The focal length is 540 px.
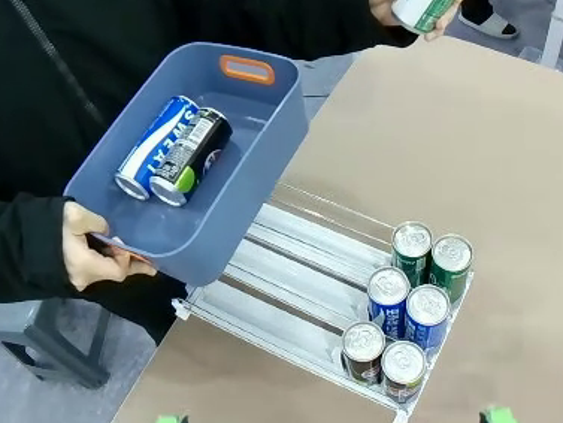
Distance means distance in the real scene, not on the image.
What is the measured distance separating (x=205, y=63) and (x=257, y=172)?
19.3 centimetres

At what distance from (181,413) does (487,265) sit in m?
0.505

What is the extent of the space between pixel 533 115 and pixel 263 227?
1.757ft

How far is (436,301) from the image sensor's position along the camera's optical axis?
603mm

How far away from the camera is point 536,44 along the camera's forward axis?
7.477 ft

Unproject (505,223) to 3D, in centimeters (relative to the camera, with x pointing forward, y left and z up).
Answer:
(79.9, -35.4, -1.5)

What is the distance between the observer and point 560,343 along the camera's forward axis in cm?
68.0

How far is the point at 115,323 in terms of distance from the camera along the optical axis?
1.834 meters

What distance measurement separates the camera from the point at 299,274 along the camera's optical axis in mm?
807

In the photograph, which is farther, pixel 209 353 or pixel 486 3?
pixel 486 3

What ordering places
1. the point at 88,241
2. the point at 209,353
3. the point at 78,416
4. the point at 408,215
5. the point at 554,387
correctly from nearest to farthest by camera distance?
the point at 88,241 → the point at 554,387 → the point at 209,353 → the point at 408,215 → the point at 78,416

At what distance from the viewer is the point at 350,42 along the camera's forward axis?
2.153 feet

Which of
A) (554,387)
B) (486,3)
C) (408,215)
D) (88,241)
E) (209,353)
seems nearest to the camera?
(88,241)

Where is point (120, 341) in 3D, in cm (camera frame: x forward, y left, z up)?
(179.3, 57.4, -44.5)

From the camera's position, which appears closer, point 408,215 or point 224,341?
point 224,341

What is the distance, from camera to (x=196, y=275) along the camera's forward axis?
571mm

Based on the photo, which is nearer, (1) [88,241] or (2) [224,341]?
(1) [88,241]

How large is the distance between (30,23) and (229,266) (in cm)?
46.5

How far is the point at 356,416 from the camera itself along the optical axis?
681 mm

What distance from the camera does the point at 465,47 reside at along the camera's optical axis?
1.031 m

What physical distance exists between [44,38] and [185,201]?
26.7 centimetres

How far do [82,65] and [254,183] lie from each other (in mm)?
272

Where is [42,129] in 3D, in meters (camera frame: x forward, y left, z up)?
(0.615, 0.296, 0.104)
